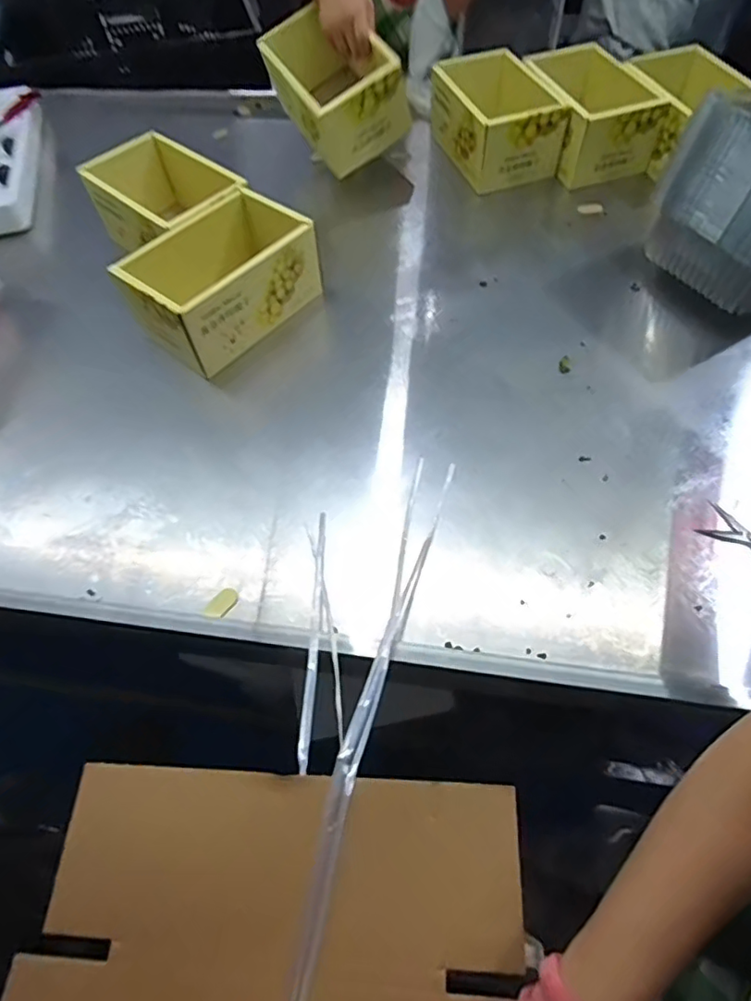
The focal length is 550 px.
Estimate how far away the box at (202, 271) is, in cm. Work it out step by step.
Endpoints: (141, 324), (312, 220)
True size ≈ 26.9 cm
Size in the image = sqrt((312 - 141)^2 + (324 - 220)^2) = 200 px
Depth = focal length * true size / size in the image = 550 * 26.9 / 200 = 74.0 cm
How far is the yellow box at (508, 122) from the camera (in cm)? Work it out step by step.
Endpoints: (499, 49), (499, 191)
True size ≈ 23.9 cm
Size in the image = 191 - 49 = 142 px
Depth = focal length * true size / size in the image = 550 * 23.9 / 142 = 92.6 cm
